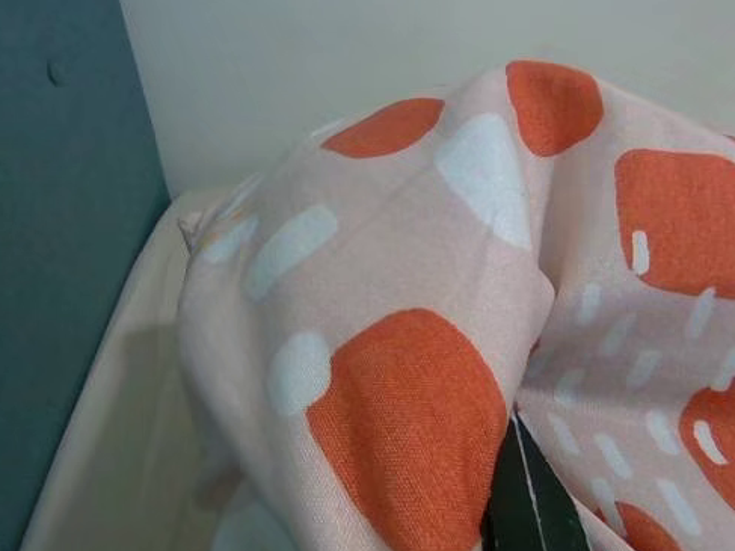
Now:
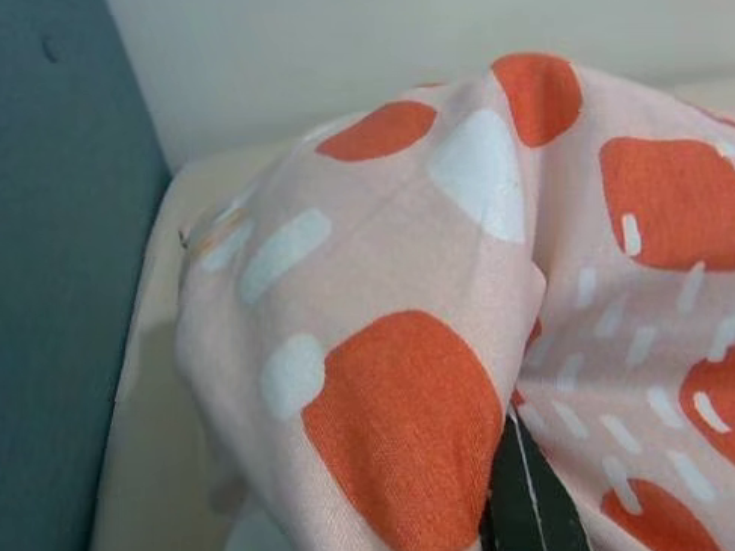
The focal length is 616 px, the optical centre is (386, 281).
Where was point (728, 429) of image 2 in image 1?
moved
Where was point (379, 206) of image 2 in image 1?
moved
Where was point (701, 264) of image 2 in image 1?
moved
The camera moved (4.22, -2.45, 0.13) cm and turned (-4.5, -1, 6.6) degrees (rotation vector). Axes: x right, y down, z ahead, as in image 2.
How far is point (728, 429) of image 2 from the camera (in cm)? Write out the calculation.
In image 1: it moved, so can't triangulate
Estimated depth ≈ 10.9 cm
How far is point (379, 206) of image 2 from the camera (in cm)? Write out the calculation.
In image 1: it moved, so can't triangulate
Estimated depth ≈ 10.0 cm
